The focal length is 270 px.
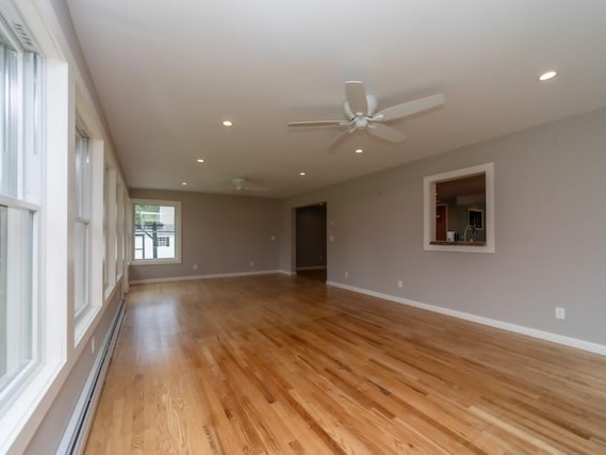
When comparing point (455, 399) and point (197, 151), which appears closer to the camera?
point (455, 399)

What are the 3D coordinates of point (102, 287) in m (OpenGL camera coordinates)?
(-1.89, -0.56, -2.59)

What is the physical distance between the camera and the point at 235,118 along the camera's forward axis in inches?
121

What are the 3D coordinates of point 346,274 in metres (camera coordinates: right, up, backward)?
(1.02, -1.10, -6.42)

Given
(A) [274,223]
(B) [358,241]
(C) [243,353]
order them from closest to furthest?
(C) [243,353], (B) [358,241], (A) [274,223]

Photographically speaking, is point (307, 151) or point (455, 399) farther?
point (307, 151)

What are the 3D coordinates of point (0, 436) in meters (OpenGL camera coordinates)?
(-0.98, -0.68, -0.89)

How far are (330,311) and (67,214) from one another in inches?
148

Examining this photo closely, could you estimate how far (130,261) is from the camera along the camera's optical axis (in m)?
7.00

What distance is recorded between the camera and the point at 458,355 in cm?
285

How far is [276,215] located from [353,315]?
5572mm

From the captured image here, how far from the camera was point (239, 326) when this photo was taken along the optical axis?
12.4 ft

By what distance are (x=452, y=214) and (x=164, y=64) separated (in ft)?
28.3

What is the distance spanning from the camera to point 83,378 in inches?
75.8

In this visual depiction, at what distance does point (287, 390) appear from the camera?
7.23ft

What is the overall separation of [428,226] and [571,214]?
5.80ft

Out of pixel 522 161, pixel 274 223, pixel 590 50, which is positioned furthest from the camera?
pixel 274 223

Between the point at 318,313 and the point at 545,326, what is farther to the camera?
the point at 318,313

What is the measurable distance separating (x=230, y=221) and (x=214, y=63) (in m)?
6.65

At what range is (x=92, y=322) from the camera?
6.94 feet

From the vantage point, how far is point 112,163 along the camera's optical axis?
348 cm

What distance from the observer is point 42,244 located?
139cm

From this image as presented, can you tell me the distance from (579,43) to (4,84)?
11.1 ft
